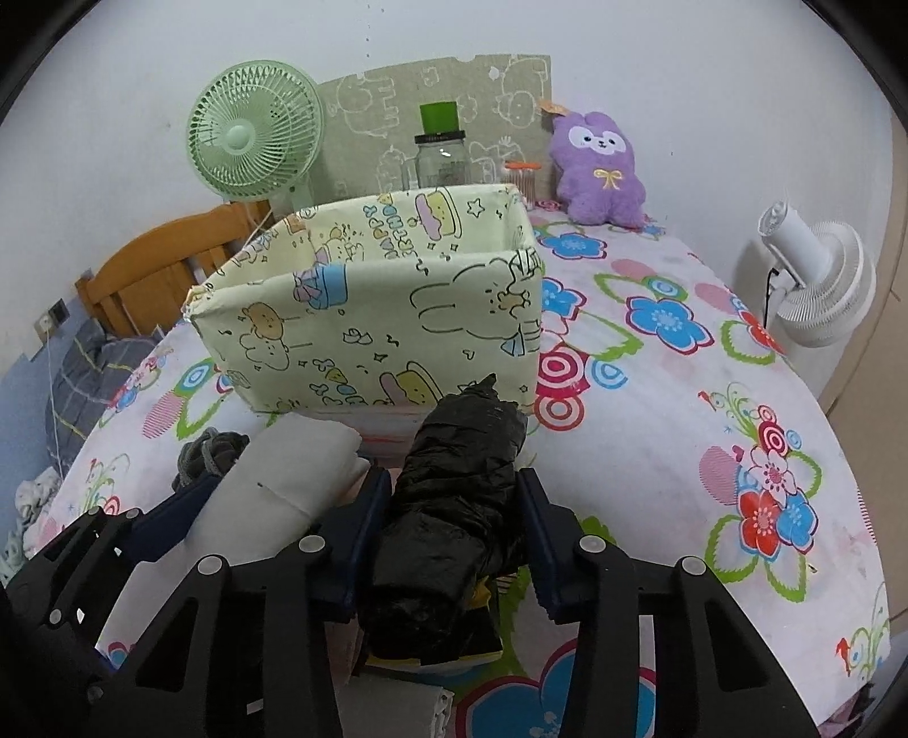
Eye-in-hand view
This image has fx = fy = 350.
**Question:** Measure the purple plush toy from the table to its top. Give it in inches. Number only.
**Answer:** 5.8

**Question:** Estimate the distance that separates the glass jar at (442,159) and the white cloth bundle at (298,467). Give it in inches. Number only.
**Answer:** 17.7

